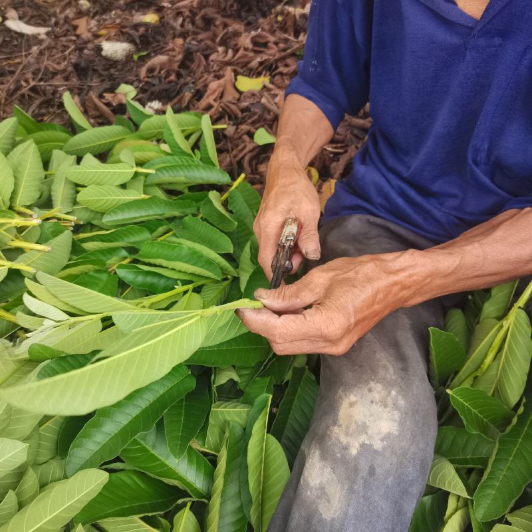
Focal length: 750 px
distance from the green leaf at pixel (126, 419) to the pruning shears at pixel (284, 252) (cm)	23.9
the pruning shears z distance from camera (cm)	80.8
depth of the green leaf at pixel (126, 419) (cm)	75.9
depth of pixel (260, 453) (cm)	79.3
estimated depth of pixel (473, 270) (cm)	79.4
